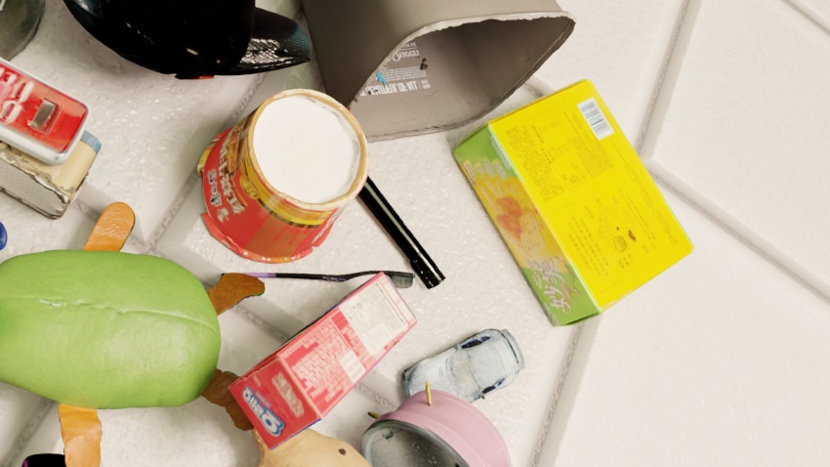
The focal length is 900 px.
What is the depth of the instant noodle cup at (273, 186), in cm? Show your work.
Edge pixels: (282, 90), (282, 262)
Real span across the line of sight: about 14.8 cm
Span in the image = 262 - 90 = 172 px
Distance from the camera = focal length * real span / span in the image = 900 * 14.8 / 172 = 77.4 cm
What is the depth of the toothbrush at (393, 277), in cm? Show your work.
Edge pixels: (242, 273), (412, 285)
Real span across the line of sight: about 15.3 cm
Span in the image = sqrt((412 - 242)^2 + (285 - 273)^2) = 170 px
Distance from the camera = focal length * real span / span in the image = 900 * 15.3 / 170 = 81.0 cm
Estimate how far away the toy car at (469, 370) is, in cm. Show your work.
Edge pixels: (404, 397), (516, 341)
Real span across the line of sight: about 11.3 cm
Span in the image = sqrt((516 - 404)^2 + (397 - 341)^2) = 125 px
Distance from the camera = focal length * real span / span in the image = 900 * 11.3 / 125 = 81.4 cm
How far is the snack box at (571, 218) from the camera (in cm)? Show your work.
Edge pixels: (517, 108), (628, 294)
Real span across the line of sight: about 21.8 cm
Span in the image = sqrt((628 - 517)^2 + (294 - 108)^2) = 217 px
Distance from the camera = focal length * real span / span in the image = 900 * 21.8 / 217 = 90.4 cm
